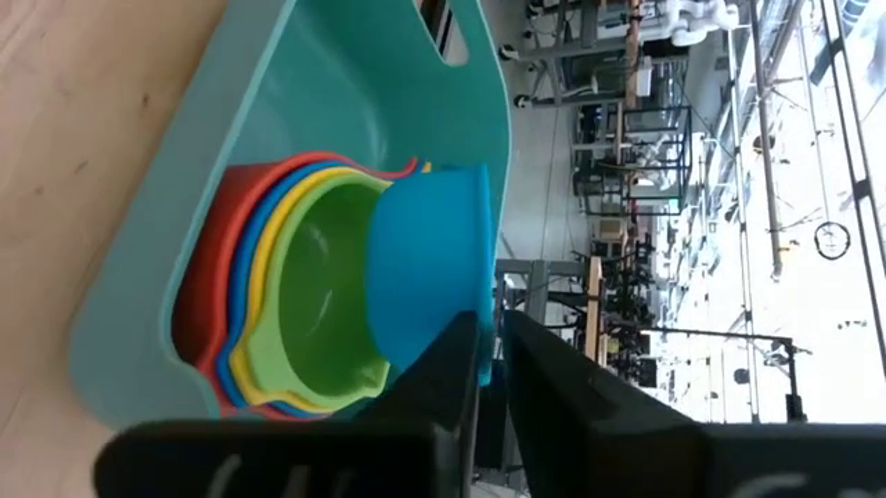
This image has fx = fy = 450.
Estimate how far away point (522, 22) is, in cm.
367.6
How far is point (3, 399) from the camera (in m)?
0.11
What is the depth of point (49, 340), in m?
0.12
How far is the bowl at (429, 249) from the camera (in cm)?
11.8
